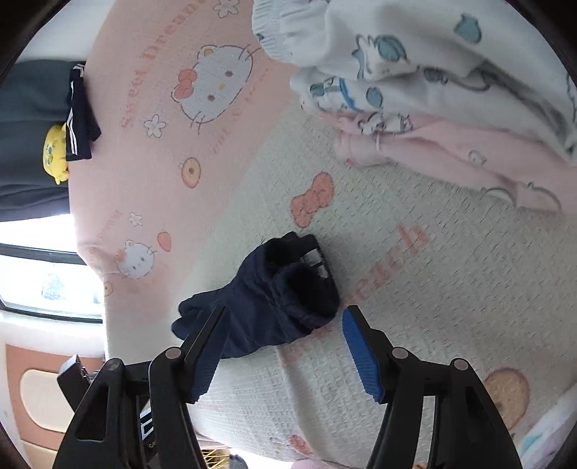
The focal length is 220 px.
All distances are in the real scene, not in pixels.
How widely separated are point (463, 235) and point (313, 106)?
107 millimetres

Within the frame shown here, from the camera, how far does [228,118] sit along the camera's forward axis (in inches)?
13.31

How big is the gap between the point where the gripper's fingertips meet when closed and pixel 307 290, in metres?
0.02

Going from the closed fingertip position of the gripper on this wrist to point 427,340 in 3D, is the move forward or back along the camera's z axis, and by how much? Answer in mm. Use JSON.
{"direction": "back", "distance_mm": 28}

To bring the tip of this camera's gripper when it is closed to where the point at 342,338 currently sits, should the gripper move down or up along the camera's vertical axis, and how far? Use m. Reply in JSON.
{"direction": "down", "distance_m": 0.028}

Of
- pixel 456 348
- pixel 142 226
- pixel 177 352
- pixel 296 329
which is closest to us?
pixel 177 352

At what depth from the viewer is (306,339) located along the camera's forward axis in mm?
171

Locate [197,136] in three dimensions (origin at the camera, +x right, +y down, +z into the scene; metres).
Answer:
(-0.179, -0.223, 0.379)

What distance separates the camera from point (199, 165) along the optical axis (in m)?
0.40

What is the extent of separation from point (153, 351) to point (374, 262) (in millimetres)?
556

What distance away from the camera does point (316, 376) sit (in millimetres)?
159

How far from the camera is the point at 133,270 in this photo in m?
0.56

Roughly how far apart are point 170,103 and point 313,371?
0.50m

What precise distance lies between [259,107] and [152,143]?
0.919 ft

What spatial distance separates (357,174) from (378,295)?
0.09 m

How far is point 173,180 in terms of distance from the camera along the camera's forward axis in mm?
431

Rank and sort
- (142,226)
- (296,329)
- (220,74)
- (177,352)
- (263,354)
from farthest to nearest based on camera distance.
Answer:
(142,226) > (220,74) > (263,354) > (296,329) > (177,352)

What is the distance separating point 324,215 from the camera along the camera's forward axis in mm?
170

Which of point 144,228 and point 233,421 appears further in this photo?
point 144,228

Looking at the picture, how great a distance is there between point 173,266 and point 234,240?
1.124ft

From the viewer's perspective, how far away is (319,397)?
15.3 centimetres

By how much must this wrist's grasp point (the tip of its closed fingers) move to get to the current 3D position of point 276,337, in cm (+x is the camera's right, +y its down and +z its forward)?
(-1.1, 3.8, 4.7)

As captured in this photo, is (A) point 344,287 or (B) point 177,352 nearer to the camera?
(B) point 177,352

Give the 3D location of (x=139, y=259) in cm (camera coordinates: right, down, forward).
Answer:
(-42.9, 3.4, 54.4)

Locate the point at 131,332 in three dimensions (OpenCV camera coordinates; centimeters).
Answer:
(-41.2, 22.2, 45.0)

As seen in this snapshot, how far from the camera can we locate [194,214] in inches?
16.38

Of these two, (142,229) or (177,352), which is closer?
(177,352)
